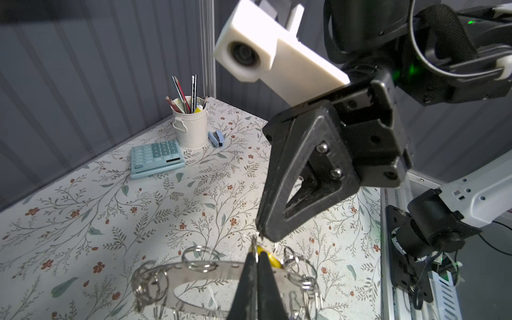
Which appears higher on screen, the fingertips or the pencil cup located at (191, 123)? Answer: The pencil cup located at (191, 123) is higher in the photo.
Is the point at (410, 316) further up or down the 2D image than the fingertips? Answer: In the 2D image, the point at (410, 316) appears further down.
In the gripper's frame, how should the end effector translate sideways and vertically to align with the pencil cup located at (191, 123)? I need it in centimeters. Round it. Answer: Aligning the claw with the pencil cup located at (191, 123) in gripper coordinates takes 17 cm to the left and 5 cm down.
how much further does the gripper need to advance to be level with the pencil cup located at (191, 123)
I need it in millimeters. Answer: Counting only the direction the gripper points, the pencil cup located at (191, 123) is ahead of the jaw tips by 412 mm.
